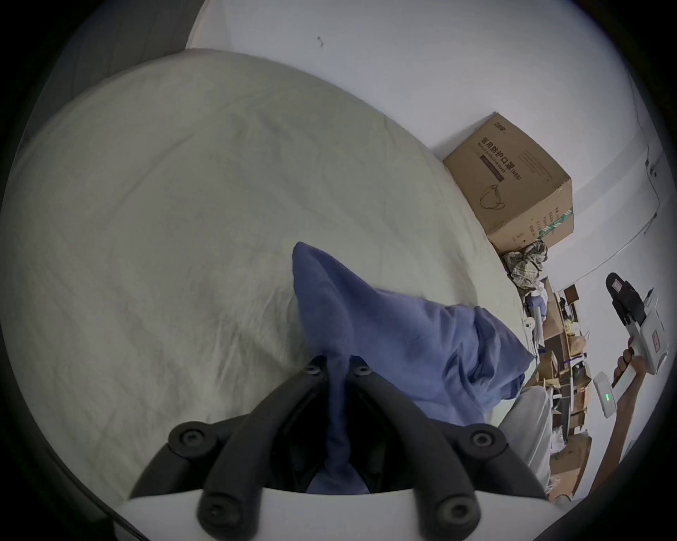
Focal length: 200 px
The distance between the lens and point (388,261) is 220 mm.
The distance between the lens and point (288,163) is 204 mm.
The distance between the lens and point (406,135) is 710 mm.
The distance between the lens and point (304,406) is 65 mm.
